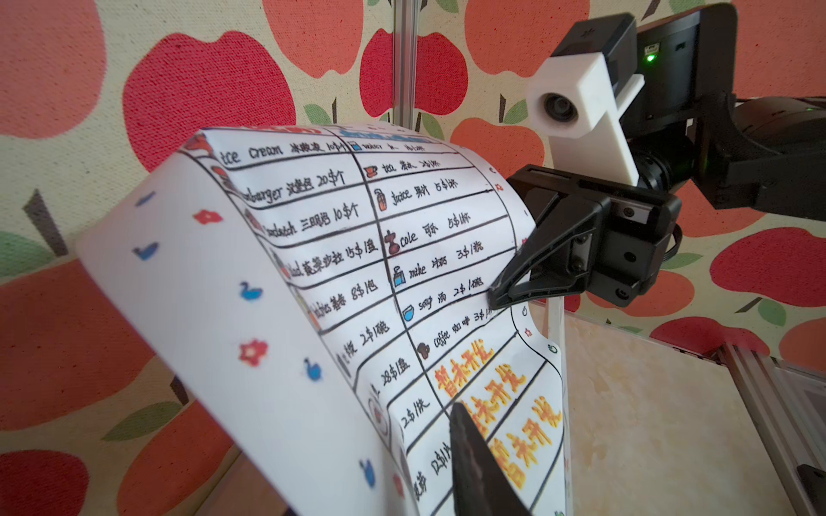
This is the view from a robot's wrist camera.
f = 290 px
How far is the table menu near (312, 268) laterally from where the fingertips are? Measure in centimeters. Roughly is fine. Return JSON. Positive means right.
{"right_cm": -3}
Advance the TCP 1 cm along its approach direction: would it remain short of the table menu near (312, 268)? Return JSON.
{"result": true}
